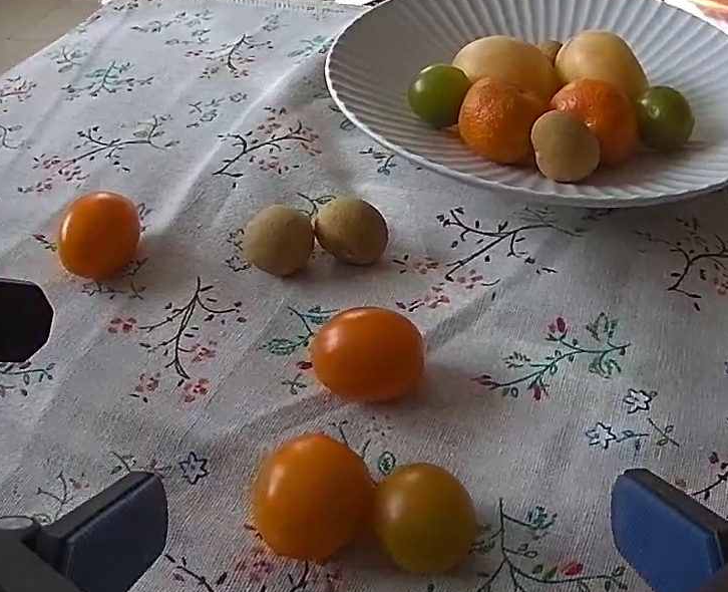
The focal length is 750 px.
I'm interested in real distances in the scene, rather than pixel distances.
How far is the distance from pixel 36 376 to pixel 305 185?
0.448 feet

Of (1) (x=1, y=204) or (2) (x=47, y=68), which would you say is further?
(2) (x=47, y=68)

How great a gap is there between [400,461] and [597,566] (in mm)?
67

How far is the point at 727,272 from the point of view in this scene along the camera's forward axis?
26.6cm

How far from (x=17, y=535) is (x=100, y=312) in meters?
0.19

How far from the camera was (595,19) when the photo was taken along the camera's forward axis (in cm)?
37.2

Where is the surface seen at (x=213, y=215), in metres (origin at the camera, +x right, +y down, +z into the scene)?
(-0.063, -0.034, 0.306)

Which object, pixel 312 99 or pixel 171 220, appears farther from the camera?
pixel 312 99

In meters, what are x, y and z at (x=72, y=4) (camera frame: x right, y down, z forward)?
(-0.604, -0.600, 1.377)

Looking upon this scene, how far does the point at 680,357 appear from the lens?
236 mm

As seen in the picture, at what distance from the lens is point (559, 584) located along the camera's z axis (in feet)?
0.60

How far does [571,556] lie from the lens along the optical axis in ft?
0.62

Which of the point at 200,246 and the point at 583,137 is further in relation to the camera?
the point at 200,246

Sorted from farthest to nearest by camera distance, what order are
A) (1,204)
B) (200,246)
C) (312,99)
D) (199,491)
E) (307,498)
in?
(312,99), (1,204), (200,246), (199,491), (307,498)

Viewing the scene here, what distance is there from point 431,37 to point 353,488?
10.03 inches

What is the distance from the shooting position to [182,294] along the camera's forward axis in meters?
0.28

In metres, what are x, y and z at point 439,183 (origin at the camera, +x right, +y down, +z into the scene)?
(0.032, -0.048, 0.314)

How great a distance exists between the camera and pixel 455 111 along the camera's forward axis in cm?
30.6

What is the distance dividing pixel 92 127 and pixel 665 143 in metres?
0.28

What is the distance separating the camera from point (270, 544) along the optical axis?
0.19 metres

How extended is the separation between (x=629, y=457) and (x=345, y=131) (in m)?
0.21

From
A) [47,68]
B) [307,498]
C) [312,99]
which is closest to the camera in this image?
[307,498]

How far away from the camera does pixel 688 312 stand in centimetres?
25.4
